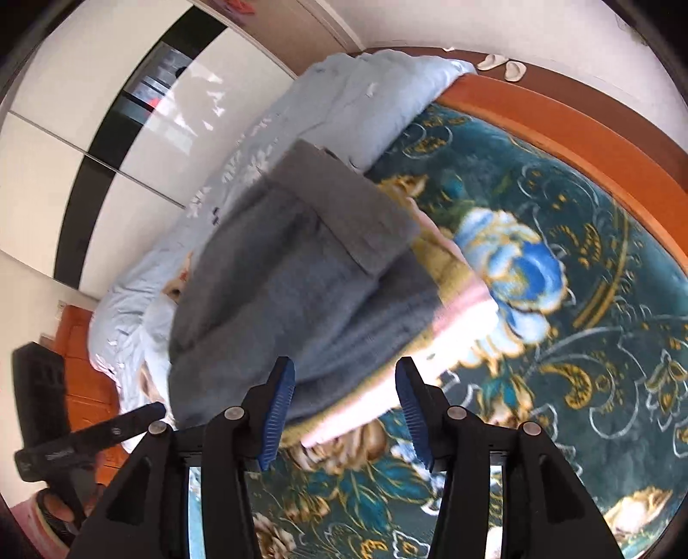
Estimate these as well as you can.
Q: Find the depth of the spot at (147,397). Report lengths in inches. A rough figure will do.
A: 26
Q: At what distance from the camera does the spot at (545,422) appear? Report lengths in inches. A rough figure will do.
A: 7
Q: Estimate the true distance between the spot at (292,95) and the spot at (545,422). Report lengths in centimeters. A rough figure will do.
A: 115
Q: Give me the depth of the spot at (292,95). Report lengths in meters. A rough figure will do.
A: 0.79
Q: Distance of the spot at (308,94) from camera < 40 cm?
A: No
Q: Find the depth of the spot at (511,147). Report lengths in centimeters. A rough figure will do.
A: 29
